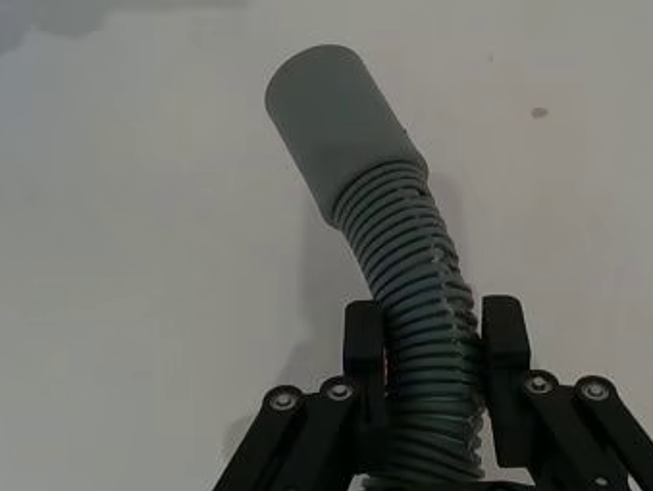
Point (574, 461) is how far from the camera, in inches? 5.0 inches
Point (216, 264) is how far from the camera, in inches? 8.1 inches
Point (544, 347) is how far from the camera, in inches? 7.4 inches
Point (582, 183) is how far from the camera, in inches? 8.2 inches
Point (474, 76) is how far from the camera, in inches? 9.0 inches
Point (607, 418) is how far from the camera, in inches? 5.4 inches
